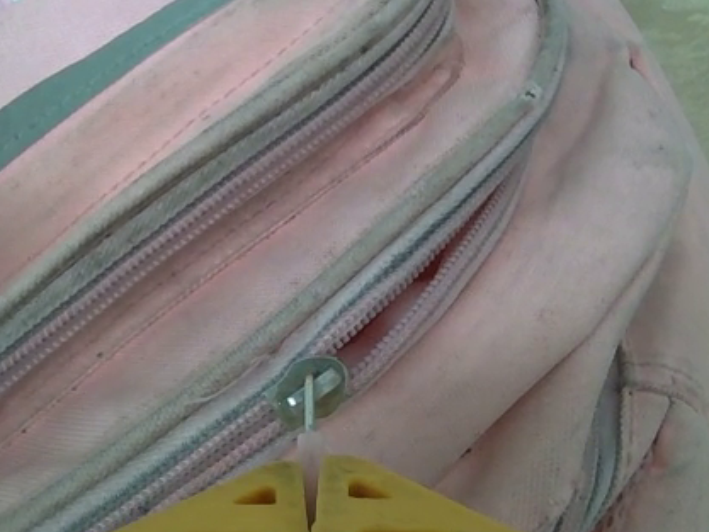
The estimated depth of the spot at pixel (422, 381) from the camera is 148 mm.
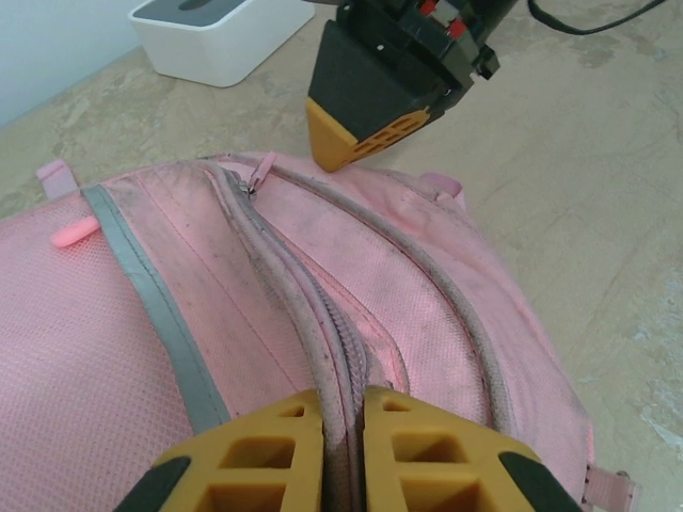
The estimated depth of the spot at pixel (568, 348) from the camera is 223 mm.
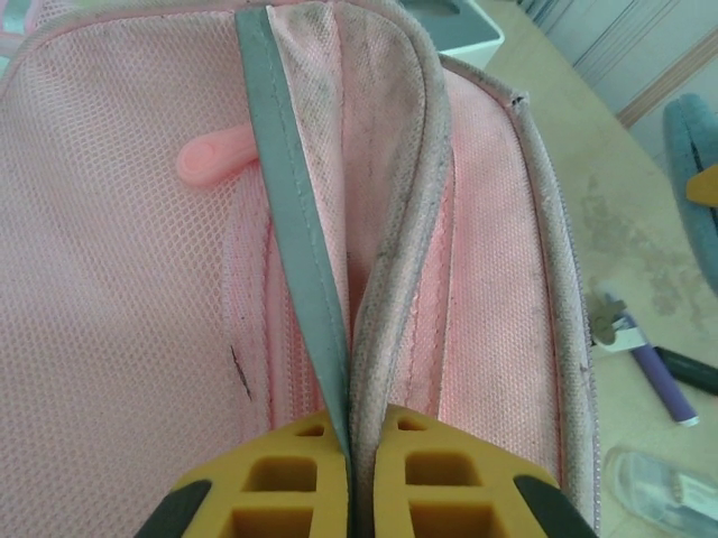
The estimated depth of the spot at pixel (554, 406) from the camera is 90 mm.
